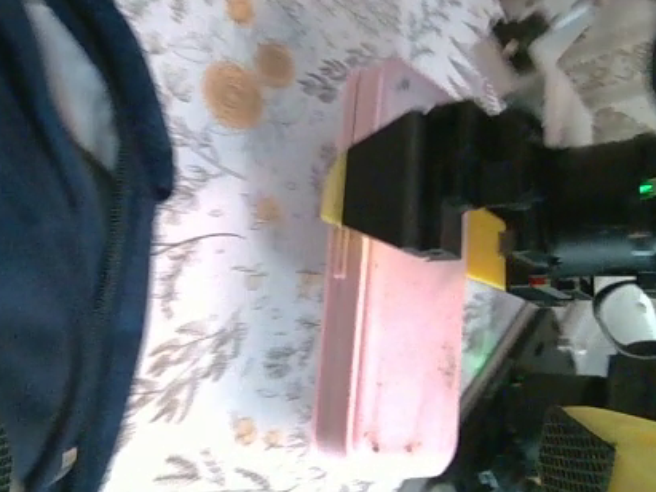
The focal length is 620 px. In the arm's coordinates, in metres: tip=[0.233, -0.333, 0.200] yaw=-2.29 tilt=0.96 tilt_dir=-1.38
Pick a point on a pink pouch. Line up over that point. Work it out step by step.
Pink pouch: pixel (393, 337)
Going straight down, the gripper lands at: (42, 413)
Gap right in the picture ≈ 0.165 m
Gap up in the picture ≈ 0.025 m
Picture right, in the arm's axes = (cos(yaw), sin(yaw)) = (cos(-2.29), sin(-2.29)) = (-0.659, -0.752)
Picture up, in the arm's axes = (-sin(yaw), cos(yaw)) = (0.752, -0.659)
Move = gap right × picture right + gap up × picture up = 0.165 × (-0.659, -0.752) + 0.025 × (0.752, -0.659) = (-0.090, -0.141) m
Goal = tip + move = (0.233, -0.333) + (-0.090, -0.141) = (0.143, -0.474) m
Length of the move = √((-0.090)² + (-0.141)²) = 0.167 m
Lined up before moving (within 0.02 m)? 0.167 ≥ 0.02, so no
